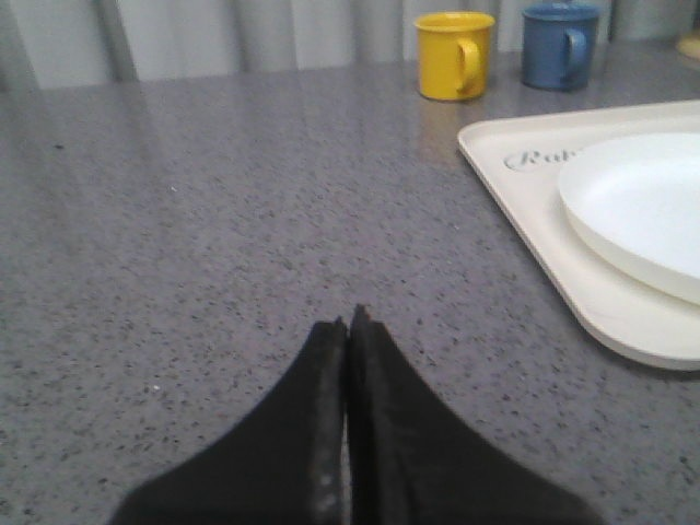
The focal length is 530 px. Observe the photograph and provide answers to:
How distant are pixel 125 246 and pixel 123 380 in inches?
4.88

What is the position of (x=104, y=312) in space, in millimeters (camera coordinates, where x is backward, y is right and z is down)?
(-279, -127, 38)

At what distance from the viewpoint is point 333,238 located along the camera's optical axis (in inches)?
12.86

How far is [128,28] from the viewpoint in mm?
647

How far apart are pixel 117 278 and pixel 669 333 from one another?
28.0cm

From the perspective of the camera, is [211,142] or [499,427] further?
[211,142]

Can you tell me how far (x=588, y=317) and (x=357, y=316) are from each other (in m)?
0.152

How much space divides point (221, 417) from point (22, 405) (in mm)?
87

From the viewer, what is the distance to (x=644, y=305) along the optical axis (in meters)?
0.251

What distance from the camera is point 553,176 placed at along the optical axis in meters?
0.375

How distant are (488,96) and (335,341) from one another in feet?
1.604

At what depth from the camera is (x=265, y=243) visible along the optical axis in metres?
0.327

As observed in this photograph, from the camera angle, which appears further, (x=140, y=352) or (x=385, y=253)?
(x=385, y=253)

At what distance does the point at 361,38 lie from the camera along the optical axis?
2.279 feet

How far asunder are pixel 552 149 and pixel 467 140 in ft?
0.212

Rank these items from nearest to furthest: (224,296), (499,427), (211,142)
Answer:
(499,427), (224,296), (211,142)

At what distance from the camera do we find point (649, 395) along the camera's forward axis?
0.683ft

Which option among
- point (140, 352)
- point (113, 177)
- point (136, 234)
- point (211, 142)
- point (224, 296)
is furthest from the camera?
point (211, 142)

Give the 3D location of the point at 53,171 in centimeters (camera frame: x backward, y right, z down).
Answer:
(-45.7, -25.2, -5.7)

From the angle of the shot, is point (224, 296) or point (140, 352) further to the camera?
point (224, 296)

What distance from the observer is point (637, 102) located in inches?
19.80

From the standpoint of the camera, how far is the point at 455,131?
1.538 ft

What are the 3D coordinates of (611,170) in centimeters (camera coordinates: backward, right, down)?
(-35.7, 17.2, -4.5)
